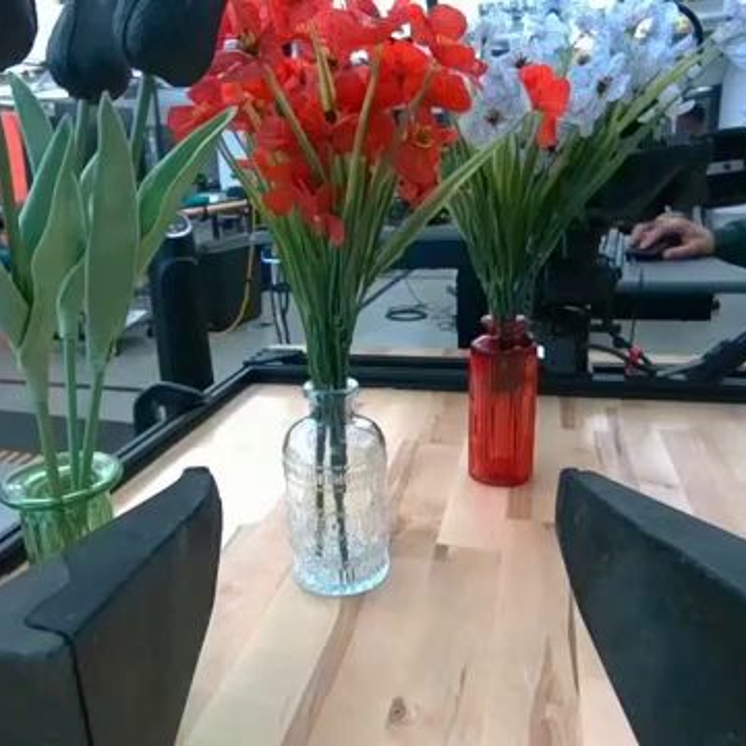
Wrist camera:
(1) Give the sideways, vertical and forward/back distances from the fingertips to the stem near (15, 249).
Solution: 0.115 m left; 0.020 m up; 0.125 m forward
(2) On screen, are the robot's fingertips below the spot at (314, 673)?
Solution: no
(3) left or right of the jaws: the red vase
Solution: right
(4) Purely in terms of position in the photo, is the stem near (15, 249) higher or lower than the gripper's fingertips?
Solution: higher
